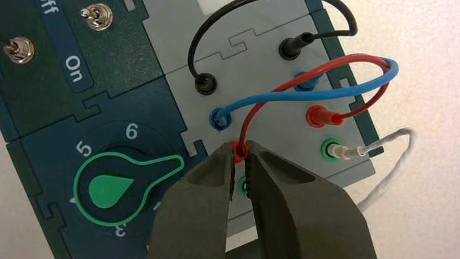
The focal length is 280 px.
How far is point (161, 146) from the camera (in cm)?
17.6
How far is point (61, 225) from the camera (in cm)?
17.5
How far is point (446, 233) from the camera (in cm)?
26.5
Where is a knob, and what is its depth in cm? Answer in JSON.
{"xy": [118, 184], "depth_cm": 15.5}
